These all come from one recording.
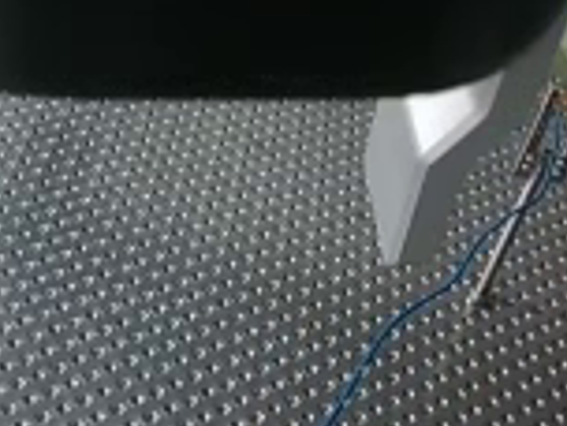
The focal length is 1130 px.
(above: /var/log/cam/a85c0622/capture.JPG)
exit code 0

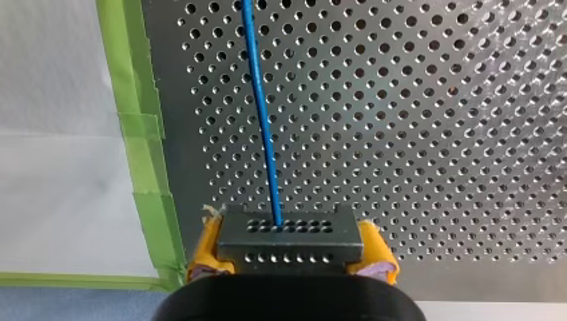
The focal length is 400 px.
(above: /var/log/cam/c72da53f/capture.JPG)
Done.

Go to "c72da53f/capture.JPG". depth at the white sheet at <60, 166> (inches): 16.6
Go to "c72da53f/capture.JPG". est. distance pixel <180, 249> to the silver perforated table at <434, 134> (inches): 11.8
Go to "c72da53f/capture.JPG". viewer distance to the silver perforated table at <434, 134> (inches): 14.2
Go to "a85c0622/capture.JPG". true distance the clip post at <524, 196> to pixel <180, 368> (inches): 9.8
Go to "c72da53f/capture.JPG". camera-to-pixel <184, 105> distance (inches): 14.7
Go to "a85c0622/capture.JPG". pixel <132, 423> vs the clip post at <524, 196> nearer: pixel <132, 423>
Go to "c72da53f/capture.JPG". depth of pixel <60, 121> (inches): 15.5
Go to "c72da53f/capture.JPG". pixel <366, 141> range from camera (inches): 14.6
